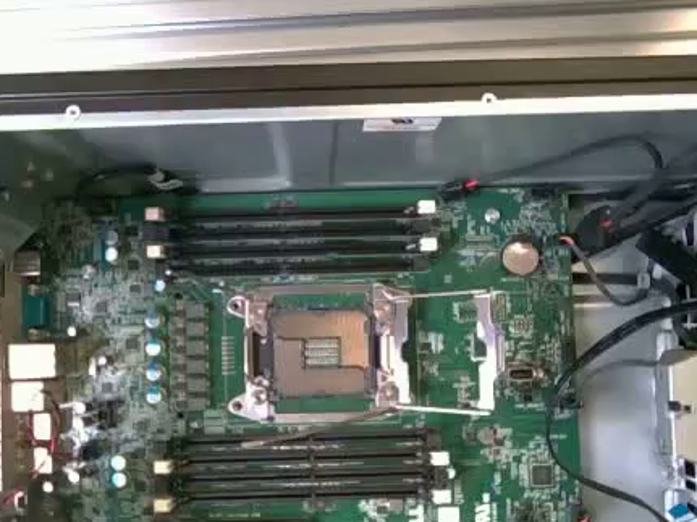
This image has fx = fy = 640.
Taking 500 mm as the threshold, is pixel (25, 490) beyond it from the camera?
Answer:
no
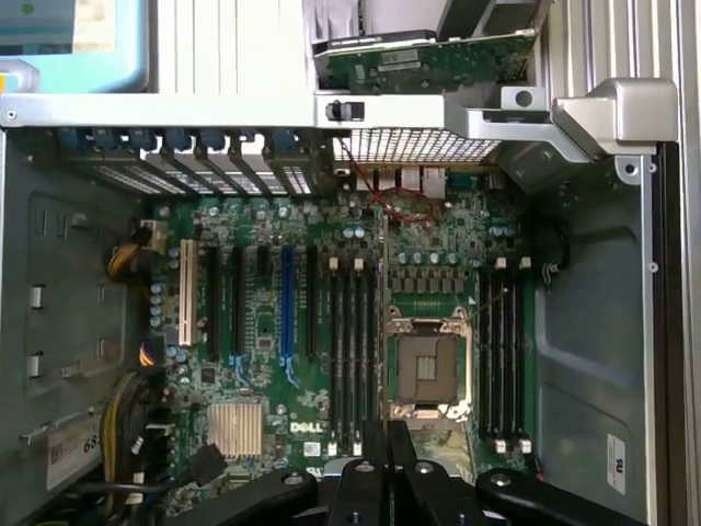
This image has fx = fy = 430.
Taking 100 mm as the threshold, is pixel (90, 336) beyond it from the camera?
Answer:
yes
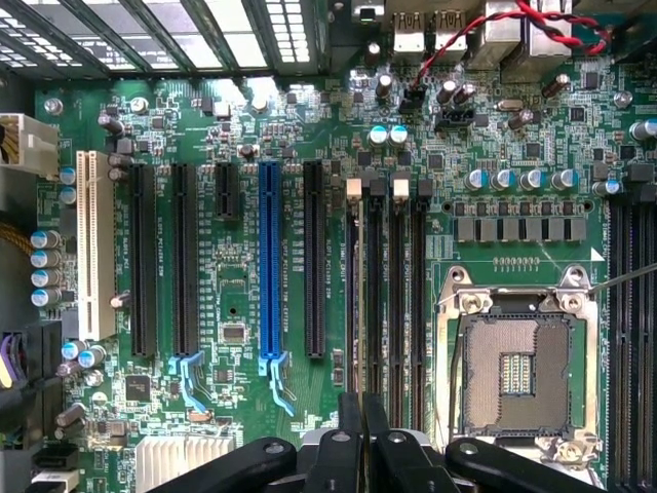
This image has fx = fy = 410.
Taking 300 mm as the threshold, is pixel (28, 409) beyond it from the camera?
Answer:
no
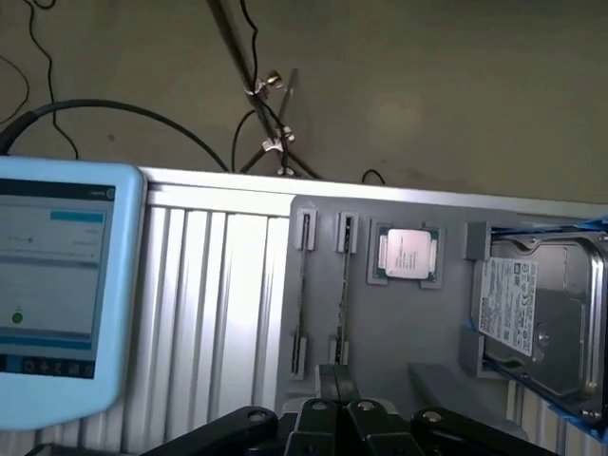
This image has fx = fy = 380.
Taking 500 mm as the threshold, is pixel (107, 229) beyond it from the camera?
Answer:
no
